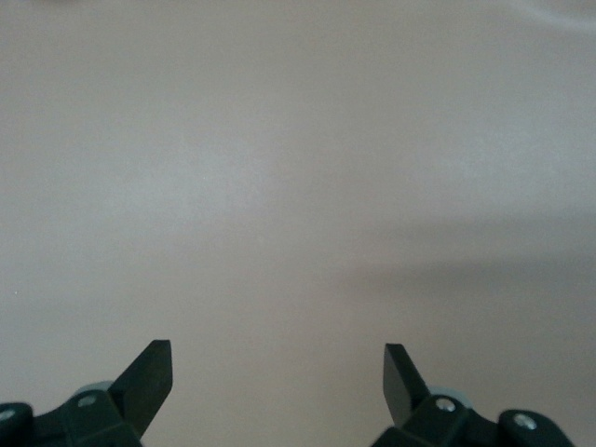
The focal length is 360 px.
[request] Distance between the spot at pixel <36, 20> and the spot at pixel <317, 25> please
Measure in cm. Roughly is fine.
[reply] Roughly 46cm in a straight line.
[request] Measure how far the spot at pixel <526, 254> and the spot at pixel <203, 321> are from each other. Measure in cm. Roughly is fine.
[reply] That's roughly 54cm.
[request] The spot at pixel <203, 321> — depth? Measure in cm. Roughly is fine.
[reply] 61cm.
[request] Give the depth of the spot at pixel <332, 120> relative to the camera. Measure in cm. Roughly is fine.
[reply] About 58cm from the camera.
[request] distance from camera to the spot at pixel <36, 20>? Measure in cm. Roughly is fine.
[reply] That's 59cm.
